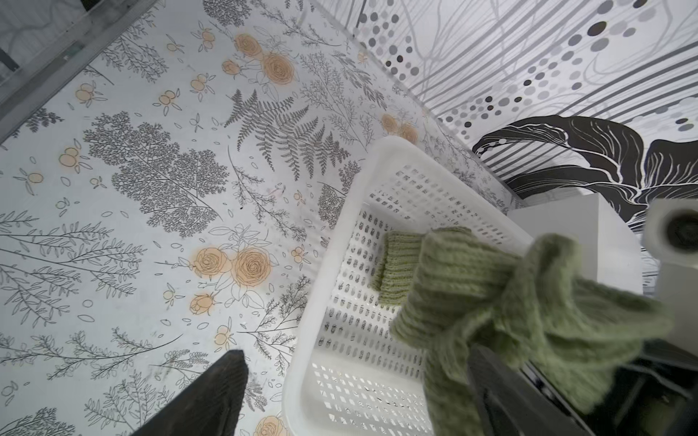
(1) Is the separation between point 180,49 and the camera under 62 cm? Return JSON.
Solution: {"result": true}
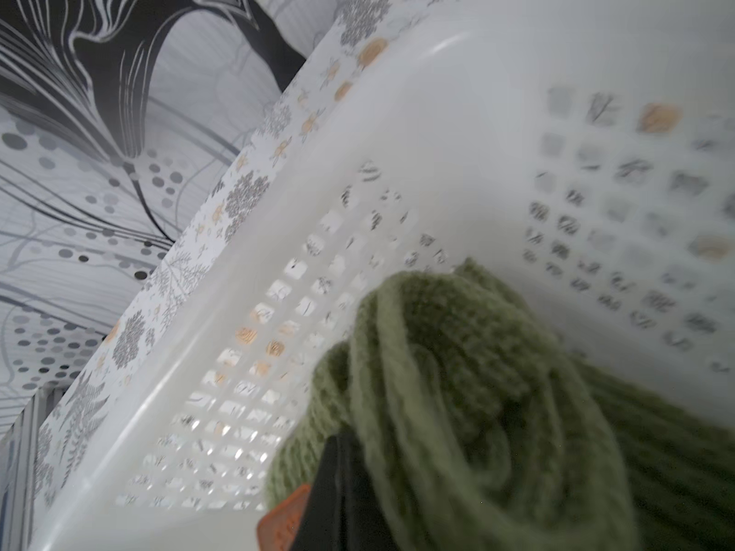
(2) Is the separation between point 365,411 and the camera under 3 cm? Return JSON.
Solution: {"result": false}
